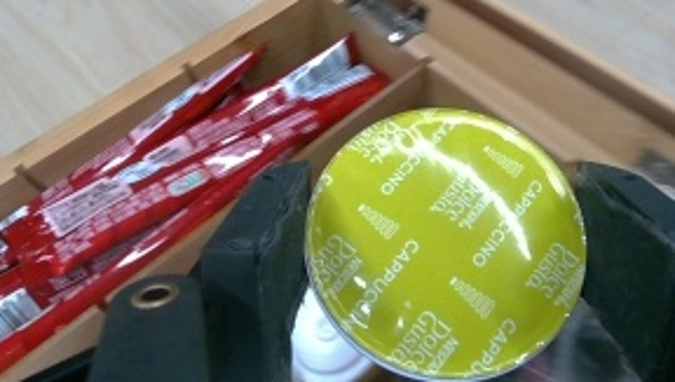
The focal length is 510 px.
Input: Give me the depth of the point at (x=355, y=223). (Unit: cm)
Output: 8.2
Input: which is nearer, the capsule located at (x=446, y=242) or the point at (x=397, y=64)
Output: capsule located at (x=446, y=242)
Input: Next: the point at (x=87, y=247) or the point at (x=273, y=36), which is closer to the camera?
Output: point at (x=87, y=247)
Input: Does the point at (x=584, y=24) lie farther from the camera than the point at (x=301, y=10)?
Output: Yes.
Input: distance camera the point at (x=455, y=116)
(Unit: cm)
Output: 8.7
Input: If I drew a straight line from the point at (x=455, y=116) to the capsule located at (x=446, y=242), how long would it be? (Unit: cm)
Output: 2.3
